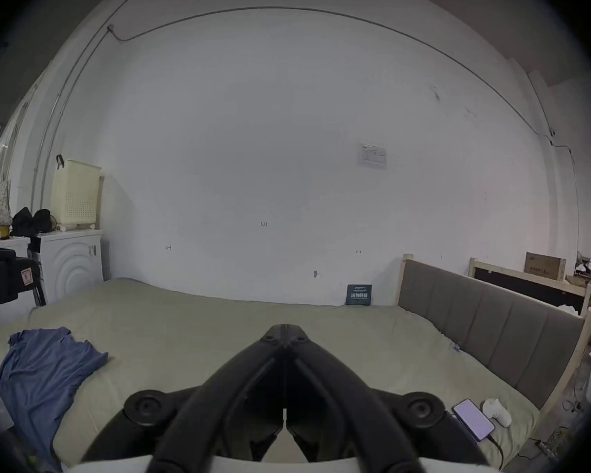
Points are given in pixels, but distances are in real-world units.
- the spot at 211,228–the spot at 150,156 distance: 0.75 m
- viewer distance to the spot at 372,102: 1.17 m
- the spot at 211,228 camera distance: 1.16 m
